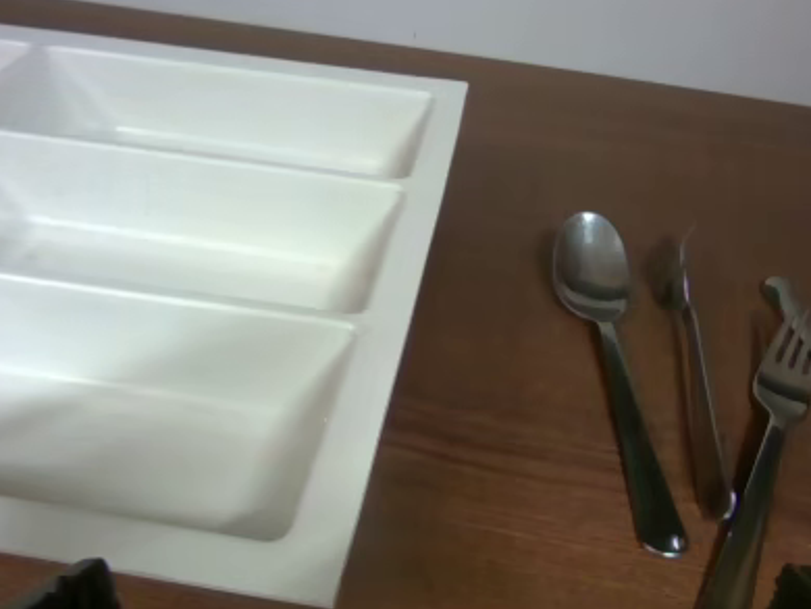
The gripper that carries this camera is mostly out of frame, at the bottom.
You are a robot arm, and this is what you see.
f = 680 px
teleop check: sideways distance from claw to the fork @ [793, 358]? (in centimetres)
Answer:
17.4 centimetres to the right
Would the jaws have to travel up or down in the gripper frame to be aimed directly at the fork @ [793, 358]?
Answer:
down
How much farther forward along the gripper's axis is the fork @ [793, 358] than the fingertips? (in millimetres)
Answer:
approx. 234 millimetres
